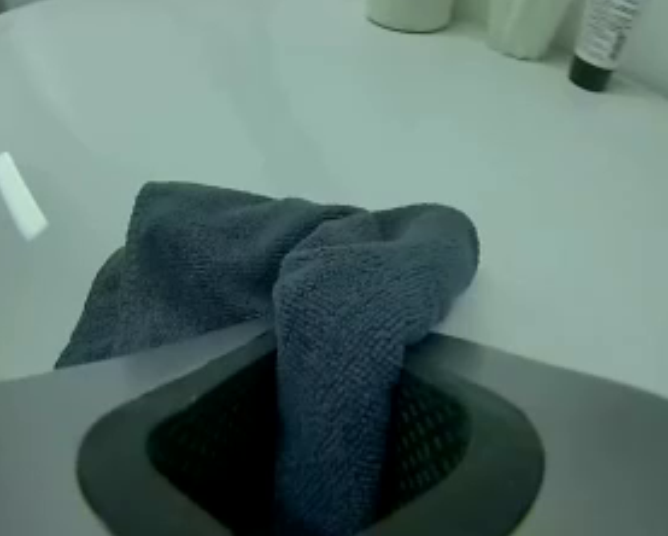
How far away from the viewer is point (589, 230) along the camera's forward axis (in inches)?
6.38

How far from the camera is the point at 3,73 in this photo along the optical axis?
238 mm

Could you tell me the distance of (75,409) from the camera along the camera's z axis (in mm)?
61

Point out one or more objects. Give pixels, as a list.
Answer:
- cloth (276, 261)
- tabletop (664, 235)

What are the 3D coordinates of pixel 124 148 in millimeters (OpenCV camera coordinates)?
(-124, -63, 188)

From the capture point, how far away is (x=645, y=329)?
135 millimetres

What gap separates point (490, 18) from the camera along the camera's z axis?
0.241 metres

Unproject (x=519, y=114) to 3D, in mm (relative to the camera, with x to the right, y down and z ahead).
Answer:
(124, -93, 209)

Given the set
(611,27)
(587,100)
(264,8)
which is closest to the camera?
(611,27)

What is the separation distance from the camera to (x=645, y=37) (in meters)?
0.210

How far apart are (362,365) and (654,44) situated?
35.1 centimetres

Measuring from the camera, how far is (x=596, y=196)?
0.567 ft

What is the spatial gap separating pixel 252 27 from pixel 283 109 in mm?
142

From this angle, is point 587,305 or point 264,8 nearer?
point 587,305

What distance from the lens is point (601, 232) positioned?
0.528 feet

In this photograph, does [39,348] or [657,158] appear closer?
[39,348]

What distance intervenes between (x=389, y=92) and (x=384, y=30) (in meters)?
0.109

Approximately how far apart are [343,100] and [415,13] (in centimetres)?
13.1
